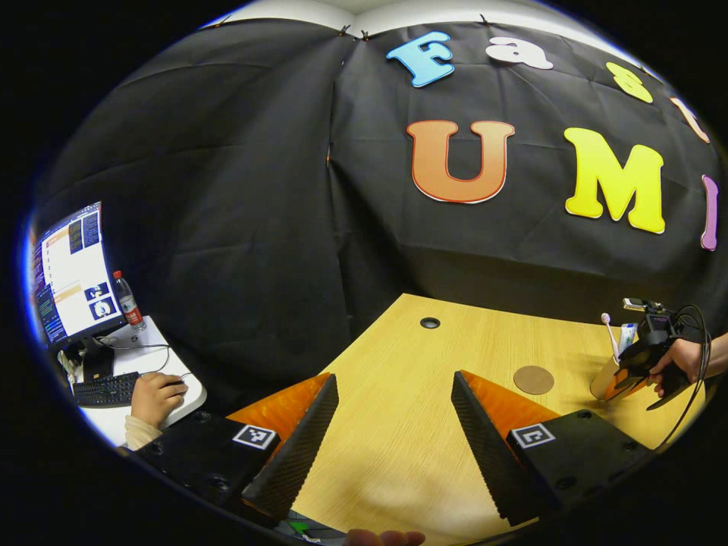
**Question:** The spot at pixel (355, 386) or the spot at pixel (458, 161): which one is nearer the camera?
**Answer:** the spot at pixel (355, 386)

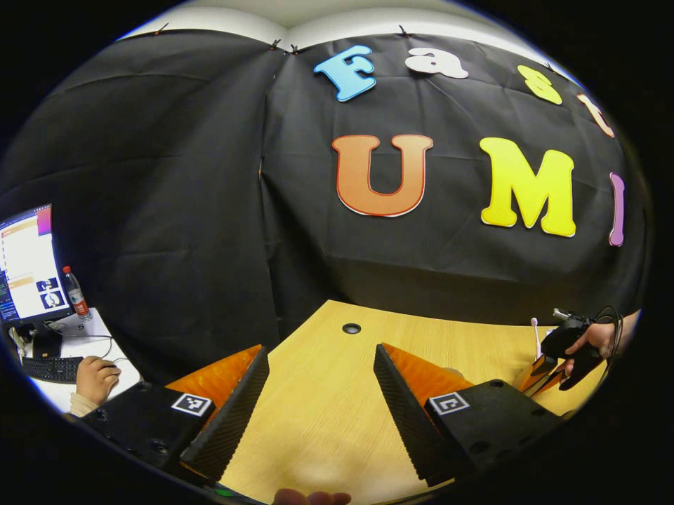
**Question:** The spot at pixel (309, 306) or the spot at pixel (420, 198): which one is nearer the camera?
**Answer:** the spot at pixel (420, 198)

